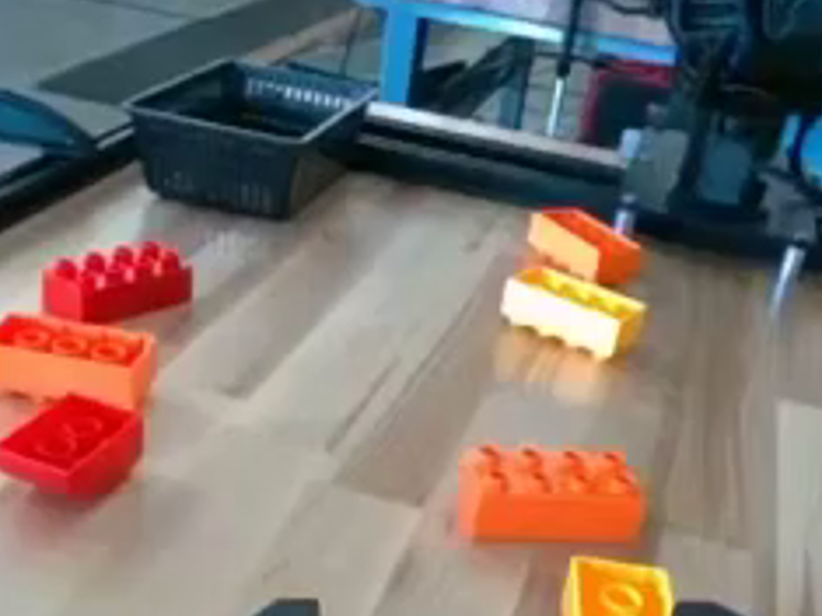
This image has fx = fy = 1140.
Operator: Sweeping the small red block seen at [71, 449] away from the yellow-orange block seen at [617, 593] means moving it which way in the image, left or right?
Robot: Left.
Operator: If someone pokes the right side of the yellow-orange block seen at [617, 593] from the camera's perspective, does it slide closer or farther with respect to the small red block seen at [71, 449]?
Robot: Closer.
